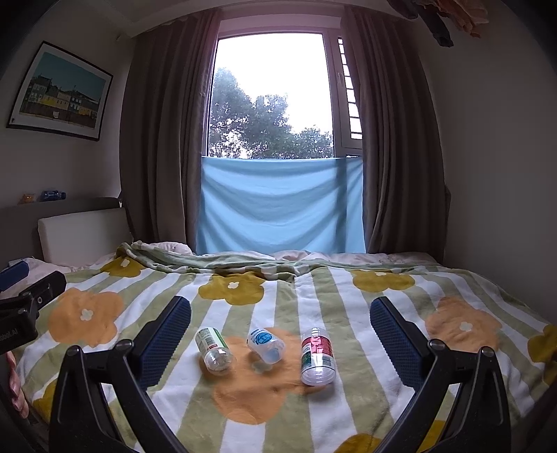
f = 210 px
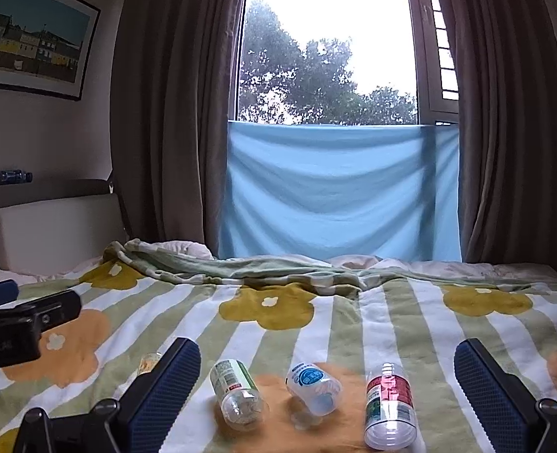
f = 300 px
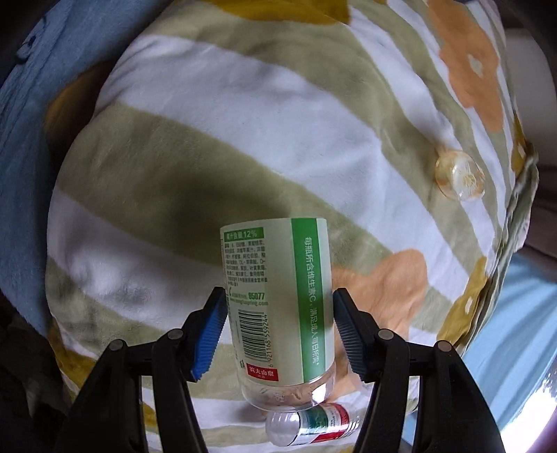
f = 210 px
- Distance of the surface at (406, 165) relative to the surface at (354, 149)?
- It's about 8.3 cm.
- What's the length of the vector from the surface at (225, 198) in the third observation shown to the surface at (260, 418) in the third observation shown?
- It's about 26.0 cm.
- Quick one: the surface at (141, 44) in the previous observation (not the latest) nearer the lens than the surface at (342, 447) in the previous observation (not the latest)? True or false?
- false
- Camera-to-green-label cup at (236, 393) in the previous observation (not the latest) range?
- The depth is 35.7 cm.
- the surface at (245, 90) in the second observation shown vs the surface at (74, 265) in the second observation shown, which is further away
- Farther: the surface at (245, 90) in the second observation shown
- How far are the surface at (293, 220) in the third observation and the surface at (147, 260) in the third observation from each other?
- 9.7 cm
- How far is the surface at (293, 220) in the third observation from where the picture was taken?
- Estimated at 9.2 cm.
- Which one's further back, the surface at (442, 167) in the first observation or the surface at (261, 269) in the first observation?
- The surface at (442, 167) in the first observation is the more distant one.
